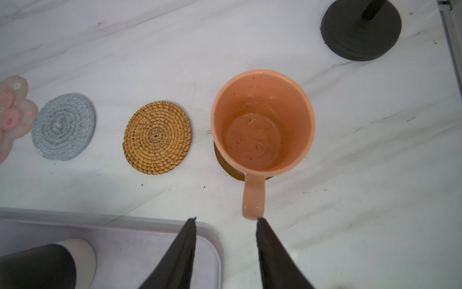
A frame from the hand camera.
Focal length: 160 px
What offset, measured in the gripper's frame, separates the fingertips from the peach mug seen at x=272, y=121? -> Right by 2.4 inches, up by 0.3 inches, forward by 5.7 inches
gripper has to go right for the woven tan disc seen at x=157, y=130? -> No
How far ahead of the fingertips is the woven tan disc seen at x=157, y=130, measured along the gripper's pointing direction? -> 6.5 inches
